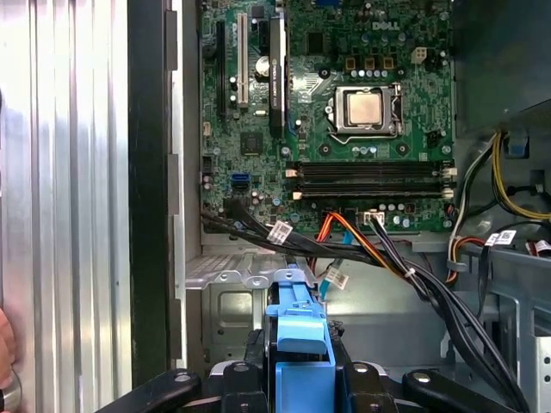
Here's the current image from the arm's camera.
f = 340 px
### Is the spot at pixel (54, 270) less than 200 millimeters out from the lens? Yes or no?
no

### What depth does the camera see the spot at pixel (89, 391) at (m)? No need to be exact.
Looks like 0.35 meters.

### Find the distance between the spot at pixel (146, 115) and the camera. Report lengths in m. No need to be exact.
0.17 meters.

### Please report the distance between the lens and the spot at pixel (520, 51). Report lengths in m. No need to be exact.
The spot at pixel (520, 51) sits about 0.25 meters away.

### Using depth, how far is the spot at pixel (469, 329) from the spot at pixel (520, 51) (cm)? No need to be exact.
About 22 centimeters.

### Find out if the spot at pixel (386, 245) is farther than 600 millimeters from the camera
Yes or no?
no

